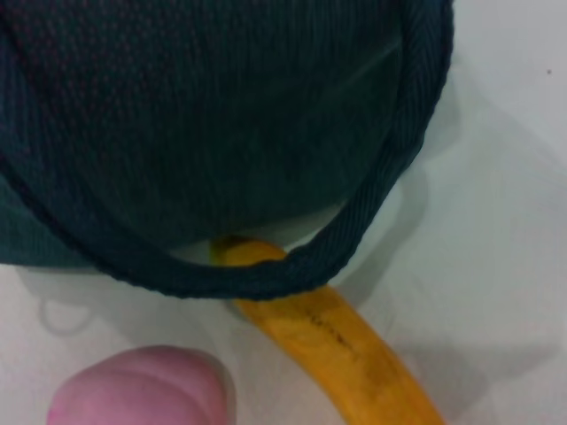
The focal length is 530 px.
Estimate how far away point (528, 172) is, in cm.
29.1
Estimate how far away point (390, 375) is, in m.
0.218
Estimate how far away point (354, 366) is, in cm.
22.1
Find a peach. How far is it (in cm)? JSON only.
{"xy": [143, 386], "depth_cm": 20.8}
